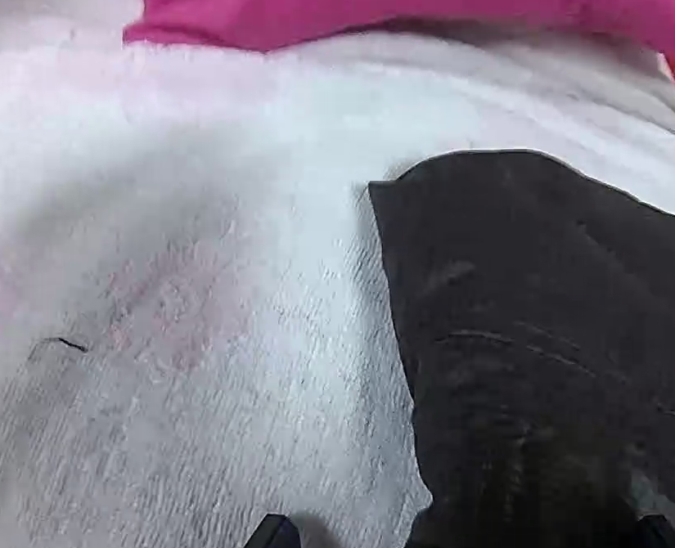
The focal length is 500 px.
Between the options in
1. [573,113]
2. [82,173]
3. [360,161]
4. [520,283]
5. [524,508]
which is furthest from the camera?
[573,113]

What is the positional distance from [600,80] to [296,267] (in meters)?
0.298

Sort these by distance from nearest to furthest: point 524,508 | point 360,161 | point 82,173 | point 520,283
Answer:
point 524,508 < point 520,283 < point 82,173 < point 360,161

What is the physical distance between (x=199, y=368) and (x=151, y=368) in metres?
0.015

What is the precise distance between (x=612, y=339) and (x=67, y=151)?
0.209 metres

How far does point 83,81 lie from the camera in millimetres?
200

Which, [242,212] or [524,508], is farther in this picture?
[242,212]

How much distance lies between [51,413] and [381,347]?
0.107m

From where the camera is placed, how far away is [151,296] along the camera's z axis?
153 mm

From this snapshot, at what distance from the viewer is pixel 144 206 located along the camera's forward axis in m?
0.171

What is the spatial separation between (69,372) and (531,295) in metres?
0.139

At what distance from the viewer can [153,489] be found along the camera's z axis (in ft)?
0.398

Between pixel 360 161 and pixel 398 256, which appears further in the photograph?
pixel 360 161

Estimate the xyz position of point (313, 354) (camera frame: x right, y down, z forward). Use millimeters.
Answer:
(-8, 25, 156)

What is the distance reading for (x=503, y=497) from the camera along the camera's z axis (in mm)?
99

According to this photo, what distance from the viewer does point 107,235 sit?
0.161 metres

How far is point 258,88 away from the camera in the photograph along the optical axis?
21.7 cm

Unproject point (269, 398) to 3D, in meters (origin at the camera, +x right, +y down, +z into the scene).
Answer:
(-0.021, 0.036, 0.144)

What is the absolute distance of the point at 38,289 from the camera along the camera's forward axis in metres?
0.145

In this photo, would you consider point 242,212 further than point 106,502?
Yes

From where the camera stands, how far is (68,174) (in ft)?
0.560

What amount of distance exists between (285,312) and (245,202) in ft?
0.154

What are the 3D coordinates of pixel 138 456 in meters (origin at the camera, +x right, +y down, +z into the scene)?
(-0.057, 0.046, 0.125)
